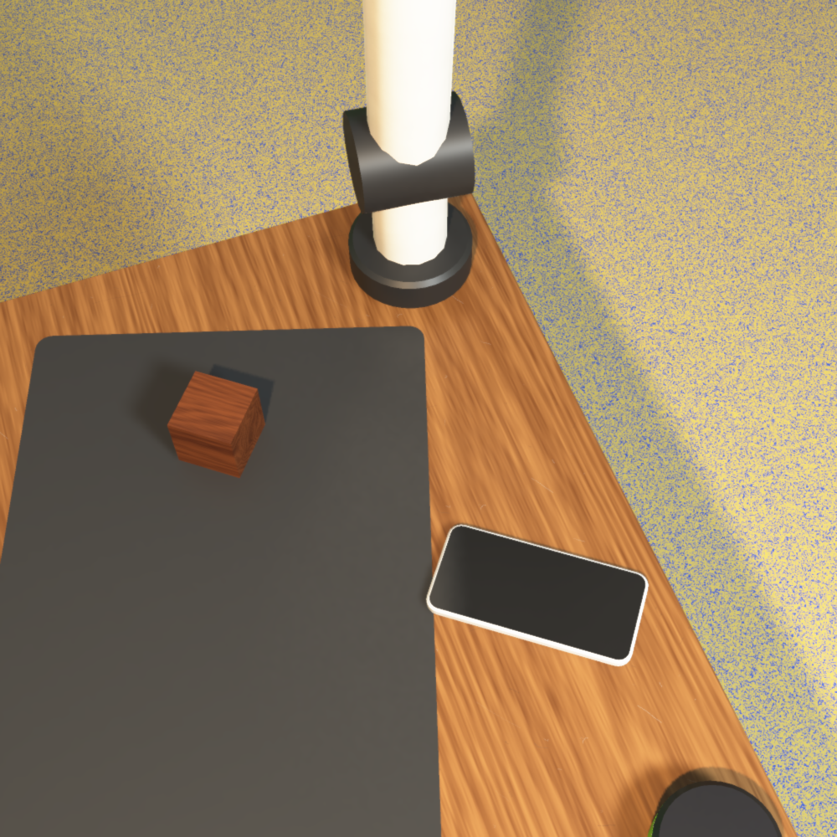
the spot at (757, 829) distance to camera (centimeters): 82
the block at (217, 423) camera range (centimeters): 97
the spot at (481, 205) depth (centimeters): 223
